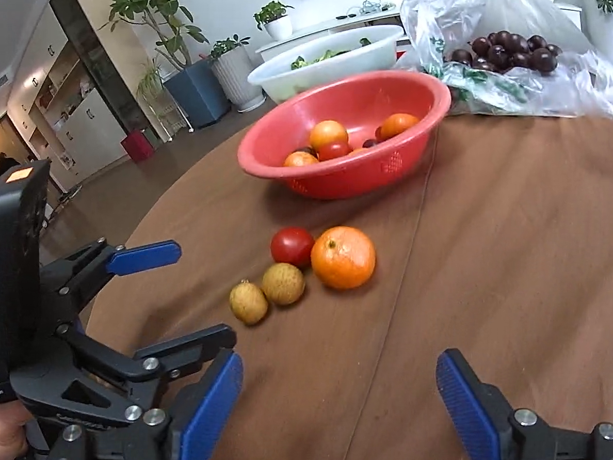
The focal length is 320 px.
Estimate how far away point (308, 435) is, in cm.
15.1
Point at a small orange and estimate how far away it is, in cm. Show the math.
Location: (344, 251)
Opposite edges: (310, 257), (375, 257)
Apparent size = 375 - 310 = 65 px
Physical size ≈ 3.9 cm
Depth = focal length · physical size / apparent size = 320 · 3.9 / 65 = 19.2 cm
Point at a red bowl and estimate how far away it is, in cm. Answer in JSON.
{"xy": [364, 99], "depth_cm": 31.4}
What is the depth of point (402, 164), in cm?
23.2
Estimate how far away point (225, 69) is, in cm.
181.0
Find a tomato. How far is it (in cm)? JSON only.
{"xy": [333, 148], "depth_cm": 27.1}
